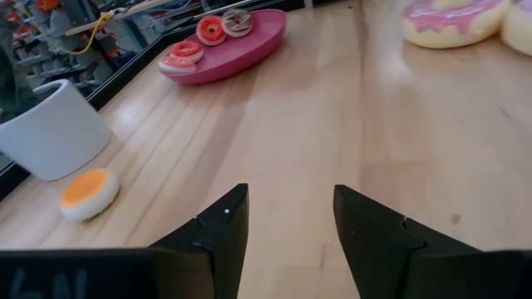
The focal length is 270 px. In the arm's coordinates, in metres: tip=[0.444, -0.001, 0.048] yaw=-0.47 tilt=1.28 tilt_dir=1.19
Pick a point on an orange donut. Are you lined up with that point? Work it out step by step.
Orange donut: at (187, 49)
Spot straight below the gripper: (316, 265)
Offset right in the picture ≈ -0.144 m
Offset up in the picture ≈ 0.353 m
Picture right, in the arm's axes = (cos(yaw), sin(yaw)) = (cos(-0.47), sin(-0.47)) = (0.892, -0.453)
Picture up, in the arm's axes = (-sin(yaw), cos(yaw)) = (0.453, 0.892)
Move = offset right × picture right + offset up × picture up = -0.144 × (0.892, -0.453) + 0.353 × (0.453, 0.892) = (0.031, 0.380) m
Goal = tip + move = (0.444, -0.001) + (0.031, 0.380) = (0.475, 0.379) m
Distance to move = √(0.031² + 0.380²) = 0.381 m
Lined up (within 0.02 m)? 0.381 ≥ 0.02, so no
